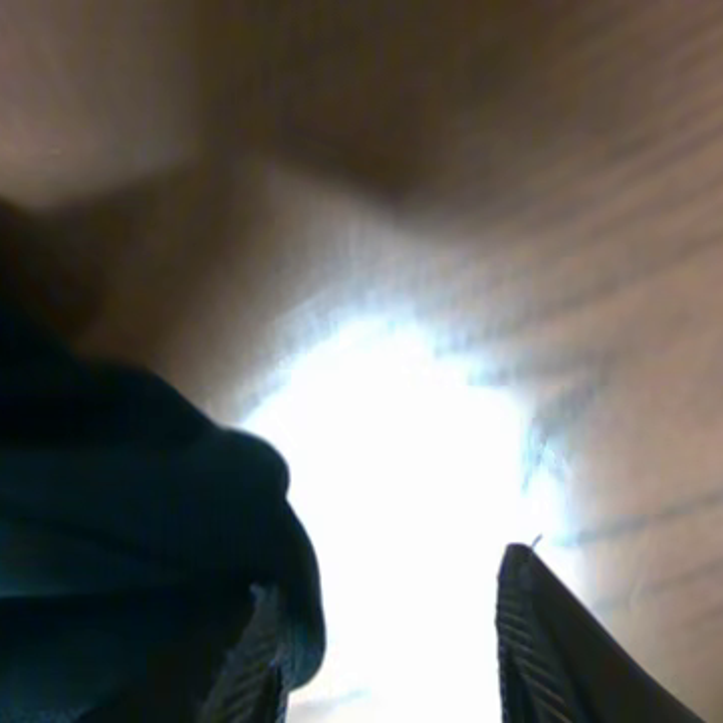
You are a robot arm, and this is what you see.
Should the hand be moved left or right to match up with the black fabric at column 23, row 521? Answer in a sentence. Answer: The black fabric at column 23, row 521 lies to the gripper's left.
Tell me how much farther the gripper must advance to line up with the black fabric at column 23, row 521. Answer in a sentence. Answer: In the pointing direction, the distance still to close between the jaws and the black fabric at column 23, row 521 is 5cm.
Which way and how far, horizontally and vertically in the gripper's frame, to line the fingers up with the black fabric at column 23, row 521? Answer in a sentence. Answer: In the end effector's frame, pointing the fingers straight at the black fabric at column 23, row 521 calls for a shift of 9cm left and 3cm down.
